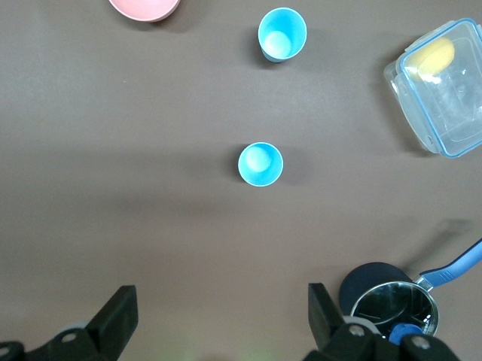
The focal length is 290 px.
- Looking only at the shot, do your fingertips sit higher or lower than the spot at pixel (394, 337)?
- In the shot, the fingertips appear higher than the spot at pixel (394, 337).
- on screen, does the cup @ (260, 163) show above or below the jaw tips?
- The cup @ (260, 163) appears above the jaw tips in the photo.
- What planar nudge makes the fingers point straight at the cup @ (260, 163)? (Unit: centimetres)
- The end effector points straight at the cup @ (260, 163) after shifting 4.9 cm right and 4.7 cm up.
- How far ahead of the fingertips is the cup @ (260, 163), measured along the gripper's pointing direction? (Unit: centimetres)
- Only counting the approach direction, the cup @ (260, 163) is forward of the fingertip plane by 42.4 cm.
